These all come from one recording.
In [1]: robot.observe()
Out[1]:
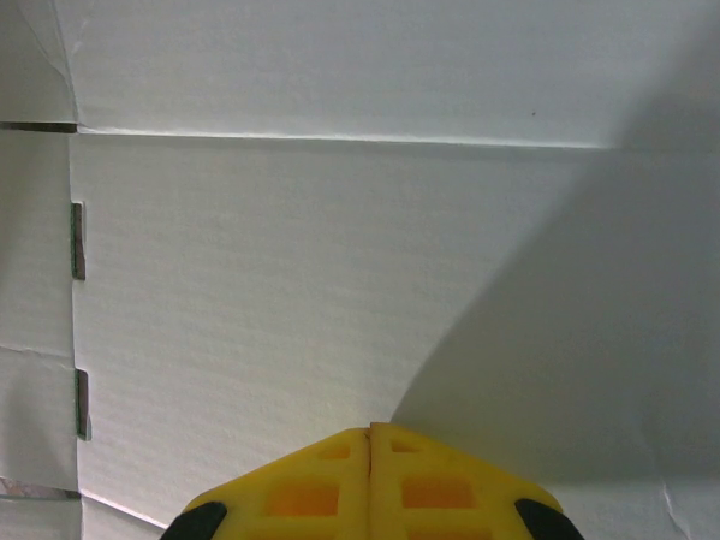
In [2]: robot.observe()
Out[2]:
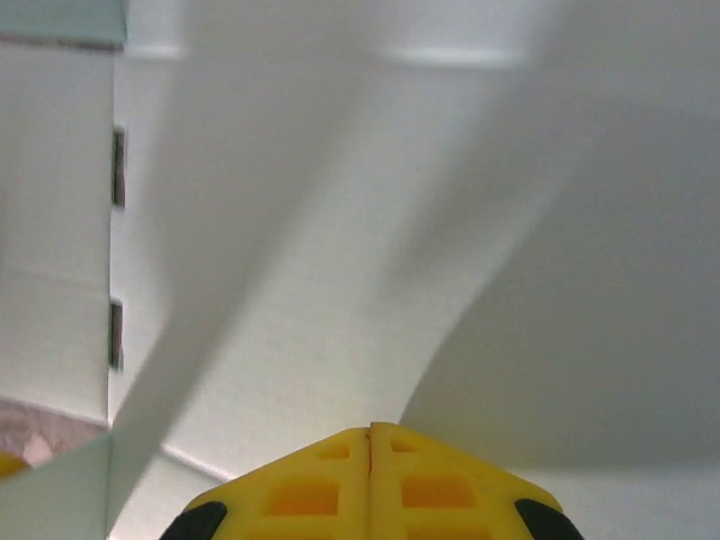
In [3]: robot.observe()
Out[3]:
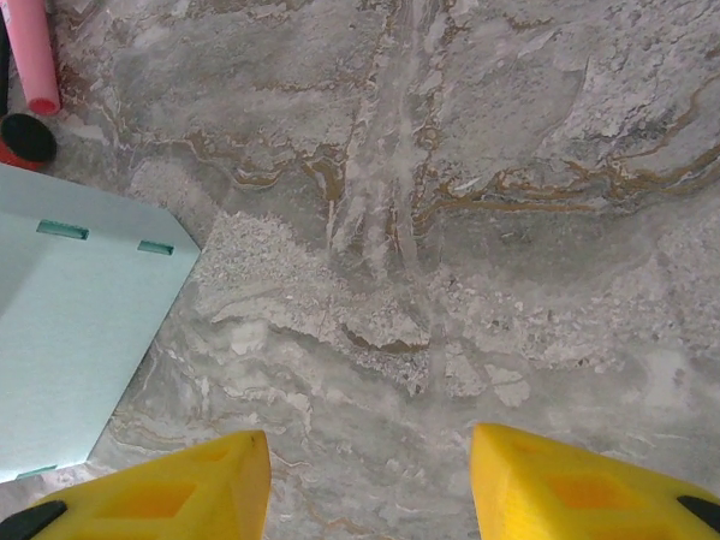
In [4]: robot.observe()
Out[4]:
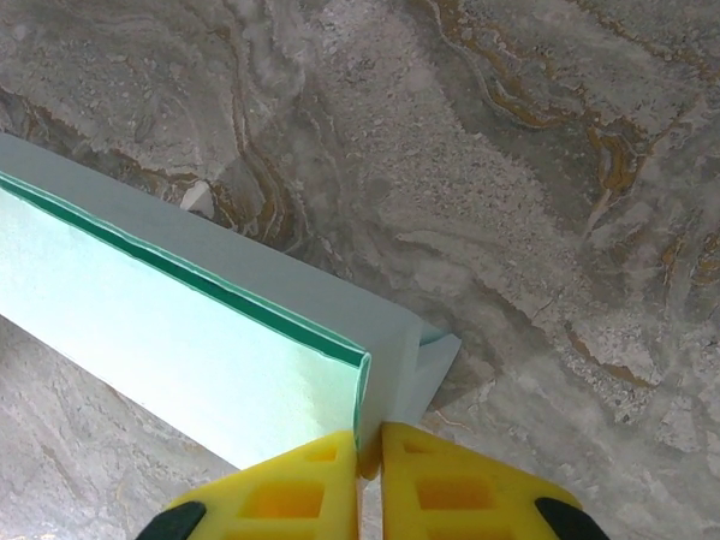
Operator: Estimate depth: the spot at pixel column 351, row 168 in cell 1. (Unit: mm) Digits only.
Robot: 90
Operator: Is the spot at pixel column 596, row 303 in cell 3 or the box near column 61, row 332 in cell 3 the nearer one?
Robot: spot at pixel column 596, row 303 in cell 3
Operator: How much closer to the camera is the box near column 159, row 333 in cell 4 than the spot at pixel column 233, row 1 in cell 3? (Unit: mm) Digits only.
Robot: 149
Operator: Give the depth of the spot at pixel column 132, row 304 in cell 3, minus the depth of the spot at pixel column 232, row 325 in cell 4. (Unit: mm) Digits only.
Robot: 125
